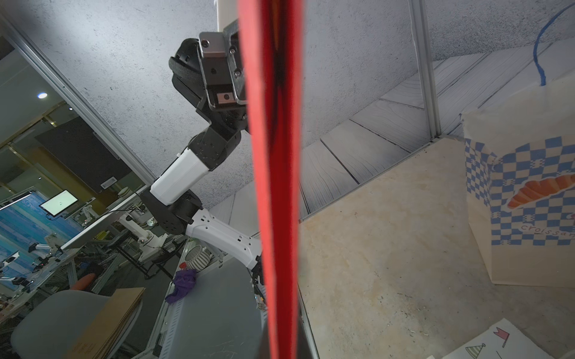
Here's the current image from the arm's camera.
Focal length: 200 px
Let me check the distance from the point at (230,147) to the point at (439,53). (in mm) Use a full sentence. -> Measured in 3D, the distance from the point at (230,147) to the point at (439,53) is 735 millimetres.
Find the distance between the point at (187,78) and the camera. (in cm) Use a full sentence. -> From the viewpoint of this photo, the point at (187,78) is 27.7 centimetres away.
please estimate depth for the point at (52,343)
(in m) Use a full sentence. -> The estimated depth of the point at (52,343) from the camera is 0.840 metres.
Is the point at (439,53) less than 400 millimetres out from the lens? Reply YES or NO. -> NO
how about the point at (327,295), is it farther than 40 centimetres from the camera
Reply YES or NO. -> YES
